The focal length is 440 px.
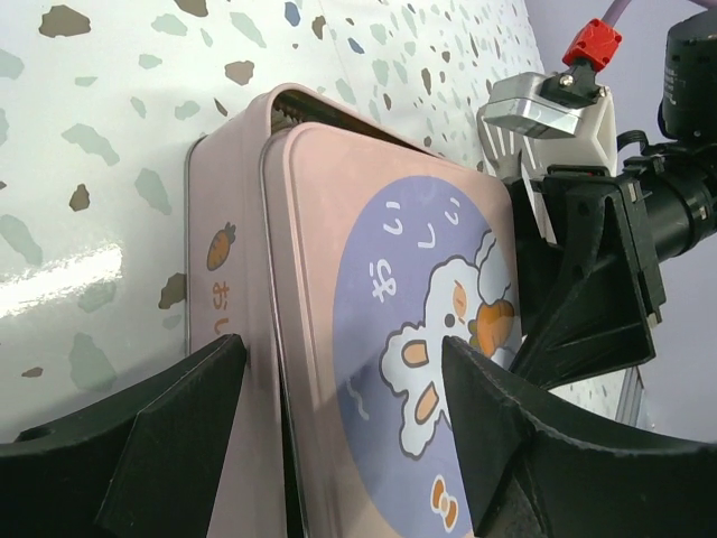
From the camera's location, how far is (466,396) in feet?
0.381

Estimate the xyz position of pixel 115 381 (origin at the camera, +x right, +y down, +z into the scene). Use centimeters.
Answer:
(-8.9, 3.9, 15.3)

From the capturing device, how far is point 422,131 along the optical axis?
0.348 meters

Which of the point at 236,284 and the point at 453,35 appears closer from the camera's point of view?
the point at 236,284

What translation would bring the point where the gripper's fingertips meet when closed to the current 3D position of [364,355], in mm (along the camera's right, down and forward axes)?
(8, 5, 4)

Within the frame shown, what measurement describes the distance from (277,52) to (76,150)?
12.8cm

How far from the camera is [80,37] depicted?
16.4cm

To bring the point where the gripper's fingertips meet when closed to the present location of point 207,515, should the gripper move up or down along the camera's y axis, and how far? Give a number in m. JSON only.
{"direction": "down", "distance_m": 0.039}

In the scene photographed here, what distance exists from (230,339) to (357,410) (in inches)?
1.89

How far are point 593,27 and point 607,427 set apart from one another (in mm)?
204

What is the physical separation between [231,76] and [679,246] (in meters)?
0.260

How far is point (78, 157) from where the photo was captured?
0.156m

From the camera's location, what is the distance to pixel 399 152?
0.187 meters

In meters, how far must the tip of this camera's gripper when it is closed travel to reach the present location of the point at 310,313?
0.019

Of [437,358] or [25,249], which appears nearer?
[25,249]

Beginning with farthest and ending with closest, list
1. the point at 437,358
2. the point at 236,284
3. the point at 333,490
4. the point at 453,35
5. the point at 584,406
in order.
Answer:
the point at 584,406 > the point at 453,35 > the point at 437,358 > the point at 236,284 > the point at 333,490

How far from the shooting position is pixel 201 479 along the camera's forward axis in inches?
4.27

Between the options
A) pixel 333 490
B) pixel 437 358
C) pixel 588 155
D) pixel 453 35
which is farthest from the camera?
pixel 453 35

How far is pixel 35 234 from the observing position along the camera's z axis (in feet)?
0.468

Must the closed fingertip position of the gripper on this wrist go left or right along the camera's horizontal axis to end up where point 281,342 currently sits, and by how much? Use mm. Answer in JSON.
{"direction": "left", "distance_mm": 18}

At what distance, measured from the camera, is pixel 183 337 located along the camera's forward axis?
174 mm

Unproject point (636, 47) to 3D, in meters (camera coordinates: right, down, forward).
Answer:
(0.383, -0.318, 0.610)

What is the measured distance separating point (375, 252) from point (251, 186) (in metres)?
0.051

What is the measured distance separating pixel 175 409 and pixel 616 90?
74.8 centimetres

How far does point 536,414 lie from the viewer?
81mm

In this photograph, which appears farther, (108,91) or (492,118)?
(492,118)

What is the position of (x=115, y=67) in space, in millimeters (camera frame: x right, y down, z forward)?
(-99, -81, 172)
